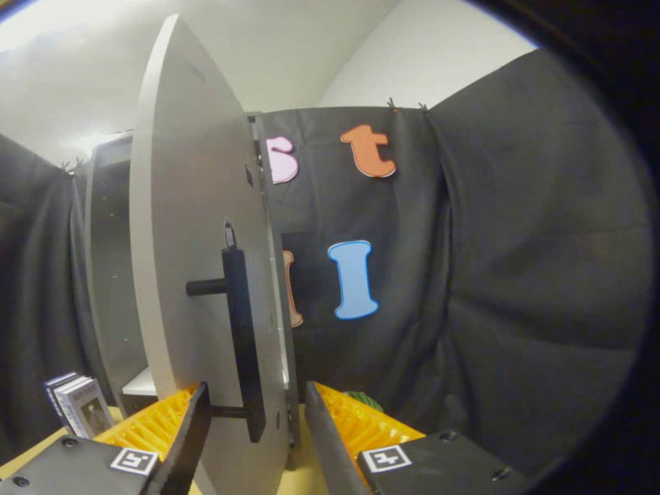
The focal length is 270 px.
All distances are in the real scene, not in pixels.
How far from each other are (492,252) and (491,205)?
172mm

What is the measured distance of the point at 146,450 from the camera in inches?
2.11

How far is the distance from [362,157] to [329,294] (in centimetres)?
60.3

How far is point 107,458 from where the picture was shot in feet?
0.116

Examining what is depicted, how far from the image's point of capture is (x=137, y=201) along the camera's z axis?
0.125 meters

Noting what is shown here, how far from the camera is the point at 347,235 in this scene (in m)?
0.986

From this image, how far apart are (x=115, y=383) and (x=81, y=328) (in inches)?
30.32

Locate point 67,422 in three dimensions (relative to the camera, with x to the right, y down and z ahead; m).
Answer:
(-0.718, 0.571, 0.331)

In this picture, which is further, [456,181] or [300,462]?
[456,181]

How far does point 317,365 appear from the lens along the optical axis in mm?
975

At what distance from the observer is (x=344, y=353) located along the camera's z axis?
0.977 meters

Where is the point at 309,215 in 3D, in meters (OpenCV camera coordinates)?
(-0.072, -0.136, 0.990)

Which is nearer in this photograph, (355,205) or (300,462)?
(300,462)

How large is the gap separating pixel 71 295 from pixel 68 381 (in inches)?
21.15

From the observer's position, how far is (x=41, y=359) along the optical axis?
1.524 feet

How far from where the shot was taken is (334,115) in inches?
40.23

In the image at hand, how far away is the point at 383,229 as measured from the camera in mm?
986

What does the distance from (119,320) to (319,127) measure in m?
1.025

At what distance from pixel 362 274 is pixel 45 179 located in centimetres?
138.8

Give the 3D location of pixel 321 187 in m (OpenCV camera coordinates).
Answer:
(-0.023, -0.255, 0.996)

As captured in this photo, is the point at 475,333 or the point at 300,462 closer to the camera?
the point at 300,462
